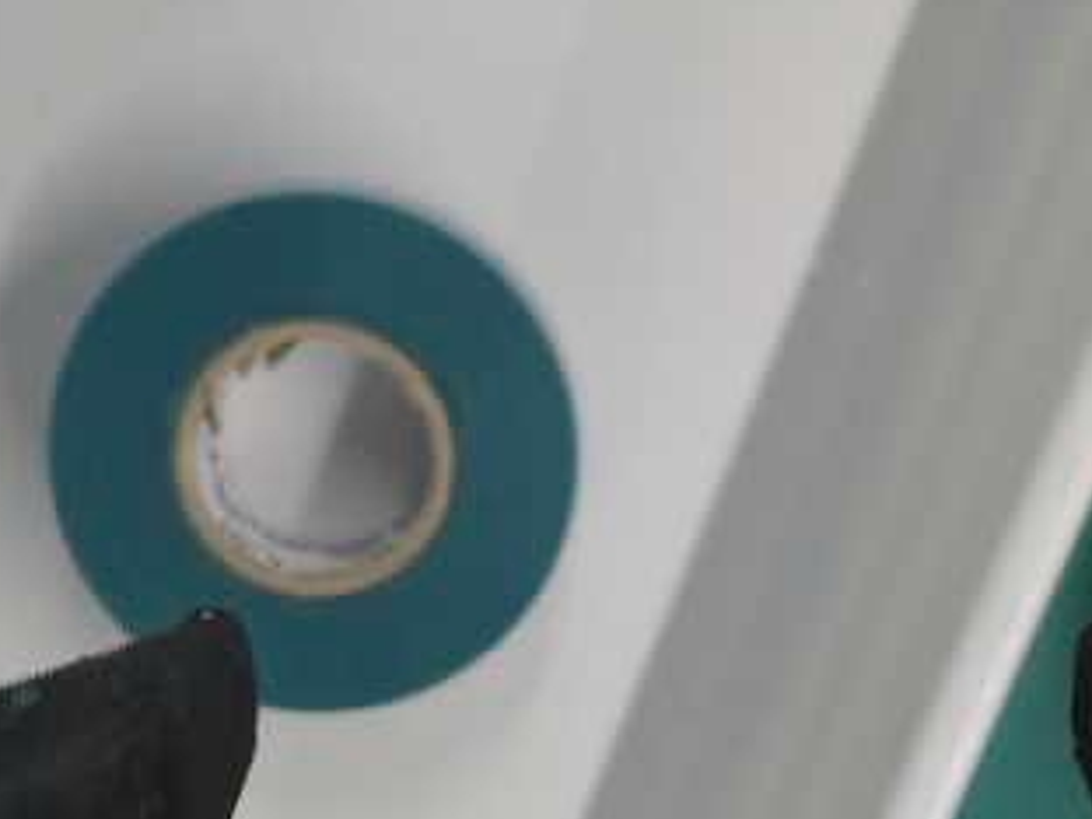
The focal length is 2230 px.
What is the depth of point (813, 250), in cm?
31.2
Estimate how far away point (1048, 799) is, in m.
0.324
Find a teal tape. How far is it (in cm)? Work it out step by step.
Location: (488, 477)
Edges: (81, 318), (550, 570)
Span in pixels = √((550 - 81)² + (570 - 318)²) = 532 px
Actual span ≈ 7.0 cm
Distance from the camera = focal length × actual span / span in pixels = 2230 × 7.0 / 532 = 29.3 cm
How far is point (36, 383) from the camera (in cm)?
30.9
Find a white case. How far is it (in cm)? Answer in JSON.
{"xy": [953, 631], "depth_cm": 29.2}
